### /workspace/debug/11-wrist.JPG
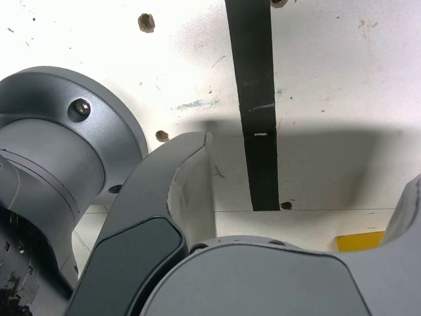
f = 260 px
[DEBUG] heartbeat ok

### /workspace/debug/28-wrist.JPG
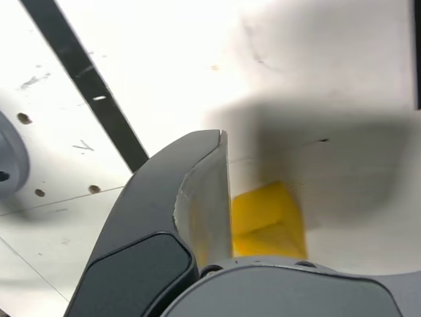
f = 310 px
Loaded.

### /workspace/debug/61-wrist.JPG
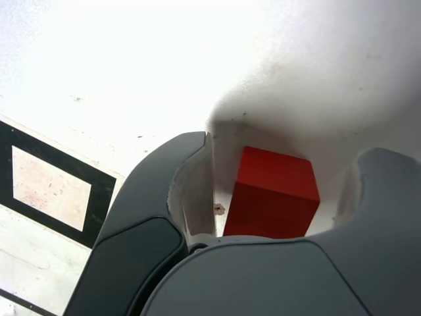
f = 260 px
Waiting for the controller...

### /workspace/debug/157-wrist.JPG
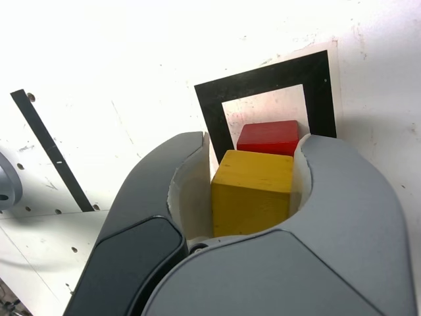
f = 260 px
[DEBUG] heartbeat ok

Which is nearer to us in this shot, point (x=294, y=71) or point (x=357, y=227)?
Point (x=357, y=227) is closer to the camera.
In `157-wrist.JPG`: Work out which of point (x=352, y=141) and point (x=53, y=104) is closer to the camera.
Point (x=352, y=141) is closest.
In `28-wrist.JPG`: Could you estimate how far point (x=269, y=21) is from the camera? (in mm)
I'd say 159 millimeters.
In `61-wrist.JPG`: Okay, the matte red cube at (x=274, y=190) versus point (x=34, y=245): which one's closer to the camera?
That would be the matte red cube at (x=274, y=190).
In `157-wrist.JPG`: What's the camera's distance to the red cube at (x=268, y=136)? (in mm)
174 millimeters from the camera.
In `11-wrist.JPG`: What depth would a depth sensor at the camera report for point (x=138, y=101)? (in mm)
The camera is 154 millimeters from point (x=138, y=101).
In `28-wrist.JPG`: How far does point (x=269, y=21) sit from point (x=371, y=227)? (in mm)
166 millimeters or so.
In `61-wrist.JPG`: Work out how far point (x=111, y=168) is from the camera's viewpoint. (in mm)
188 millimeters, roughly.
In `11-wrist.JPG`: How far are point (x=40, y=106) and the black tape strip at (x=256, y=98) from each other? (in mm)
Estimated: 120 millimeters.
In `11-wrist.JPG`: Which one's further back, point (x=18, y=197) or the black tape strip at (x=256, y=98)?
The black tape strip at (x=256, y=98), by depth.
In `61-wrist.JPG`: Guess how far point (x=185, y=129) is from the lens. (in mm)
Its depth is about 159 millimeters.
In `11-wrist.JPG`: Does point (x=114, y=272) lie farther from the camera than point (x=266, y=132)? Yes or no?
no
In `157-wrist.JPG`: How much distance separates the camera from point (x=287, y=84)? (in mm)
I'd estimate 185 millimeters.
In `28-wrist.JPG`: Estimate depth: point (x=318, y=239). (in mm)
241 millimeters or so.
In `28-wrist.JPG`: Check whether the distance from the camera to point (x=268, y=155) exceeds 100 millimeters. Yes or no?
yes
